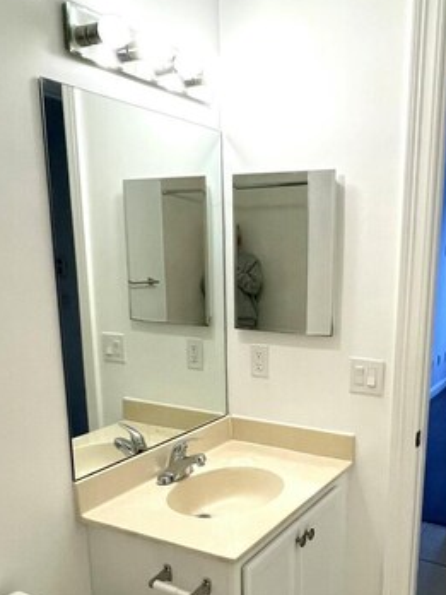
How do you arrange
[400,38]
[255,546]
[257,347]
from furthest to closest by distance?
1. [257,347]
2. [400,38]
3. [255,546]

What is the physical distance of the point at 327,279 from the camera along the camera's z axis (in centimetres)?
178

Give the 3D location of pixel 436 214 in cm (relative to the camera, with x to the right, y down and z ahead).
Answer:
(62, -22, 163)

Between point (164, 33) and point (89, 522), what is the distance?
1.34 metres

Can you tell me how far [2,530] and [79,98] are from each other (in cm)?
103

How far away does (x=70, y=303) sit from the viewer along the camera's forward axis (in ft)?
4.99

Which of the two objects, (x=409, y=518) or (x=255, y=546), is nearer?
(x=255, y=546)

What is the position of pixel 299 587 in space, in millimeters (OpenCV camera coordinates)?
(217, 823, 1513)

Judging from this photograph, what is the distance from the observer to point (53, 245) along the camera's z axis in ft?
4.81

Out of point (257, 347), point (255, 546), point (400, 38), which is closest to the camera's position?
point (255, 546)

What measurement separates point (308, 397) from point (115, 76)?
3.45ft

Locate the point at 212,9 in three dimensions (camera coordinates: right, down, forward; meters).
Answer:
(-0.01, -0.84, 1.95)

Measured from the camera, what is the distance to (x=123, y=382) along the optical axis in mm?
1684

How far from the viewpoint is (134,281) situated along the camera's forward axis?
5.69 feet

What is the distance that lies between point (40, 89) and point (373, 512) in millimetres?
1473

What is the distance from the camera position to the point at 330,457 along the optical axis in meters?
1.81

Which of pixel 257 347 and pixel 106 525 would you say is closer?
pixel 106 525

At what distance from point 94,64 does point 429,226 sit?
3.12 ft

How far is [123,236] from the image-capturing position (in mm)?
1700

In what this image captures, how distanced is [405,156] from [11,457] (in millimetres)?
1271

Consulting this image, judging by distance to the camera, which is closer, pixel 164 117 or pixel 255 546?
pixel 255 546

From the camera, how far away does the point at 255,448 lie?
1941 mm

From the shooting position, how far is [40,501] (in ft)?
4.68
